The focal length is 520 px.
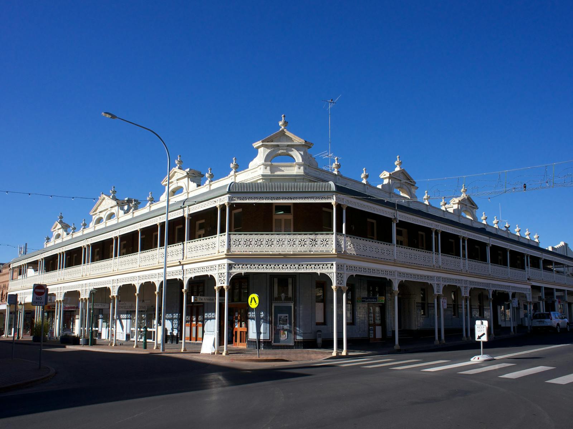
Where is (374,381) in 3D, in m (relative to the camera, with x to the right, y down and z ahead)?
(2.12, 4.03, 12.46)

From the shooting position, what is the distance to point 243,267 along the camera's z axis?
22469 mm

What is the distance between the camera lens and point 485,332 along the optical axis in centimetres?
1711

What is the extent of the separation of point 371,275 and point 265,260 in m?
5.35

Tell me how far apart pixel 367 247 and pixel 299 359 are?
6.33 m

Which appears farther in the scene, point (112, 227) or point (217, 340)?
point (112, 227)

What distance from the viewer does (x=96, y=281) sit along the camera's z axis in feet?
108

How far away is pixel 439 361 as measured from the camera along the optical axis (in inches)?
696

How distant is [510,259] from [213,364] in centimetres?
3147

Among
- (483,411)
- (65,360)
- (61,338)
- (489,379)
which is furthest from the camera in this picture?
(61,338)

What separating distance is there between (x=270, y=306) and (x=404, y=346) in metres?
6.87

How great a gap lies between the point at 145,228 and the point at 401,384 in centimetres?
2435

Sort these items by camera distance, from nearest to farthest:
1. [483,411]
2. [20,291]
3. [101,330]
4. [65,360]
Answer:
[483,411] → [65,360] → [101,330] → [20,291]

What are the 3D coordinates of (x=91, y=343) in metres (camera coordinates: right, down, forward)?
(-11.19, 7.41, 29.80)

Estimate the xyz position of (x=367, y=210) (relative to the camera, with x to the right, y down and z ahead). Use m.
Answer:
(3.81, -0.21, 24.25)

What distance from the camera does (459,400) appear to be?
32.3 ft

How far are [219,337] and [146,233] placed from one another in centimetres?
1084

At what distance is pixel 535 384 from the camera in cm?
1190

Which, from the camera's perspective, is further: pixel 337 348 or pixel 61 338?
pixel 61 338

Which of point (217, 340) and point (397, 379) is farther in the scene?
point (217, 340)

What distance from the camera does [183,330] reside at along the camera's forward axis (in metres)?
22.6

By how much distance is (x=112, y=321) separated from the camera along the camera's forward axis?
3588cm

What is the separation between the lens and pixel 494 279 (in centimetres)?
3322
